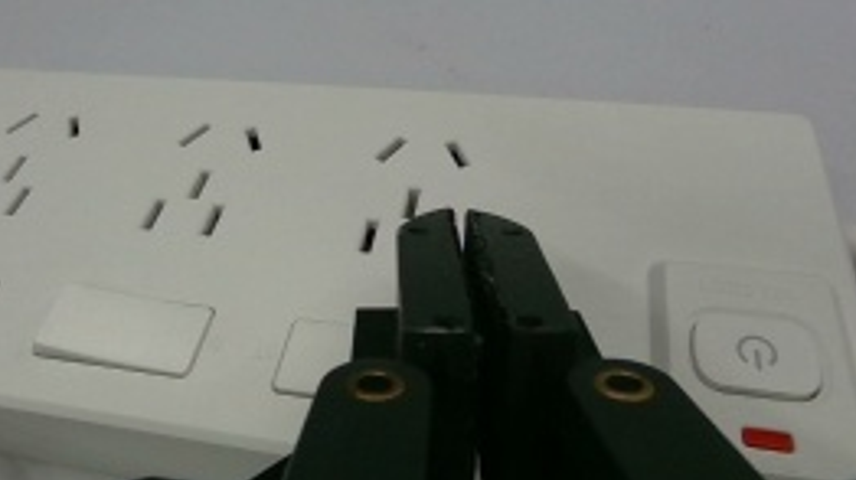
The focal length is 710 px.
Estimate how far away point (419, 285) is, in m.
0.09
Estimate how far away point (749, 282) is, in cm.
11.4
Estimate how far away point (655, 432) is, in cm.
6.4
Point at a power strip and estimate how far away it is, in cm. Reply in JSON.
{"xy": [60, 282], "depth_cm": 13.0}
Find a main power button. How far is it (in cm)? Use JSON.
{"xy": [756, 351], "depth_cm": 10.6}
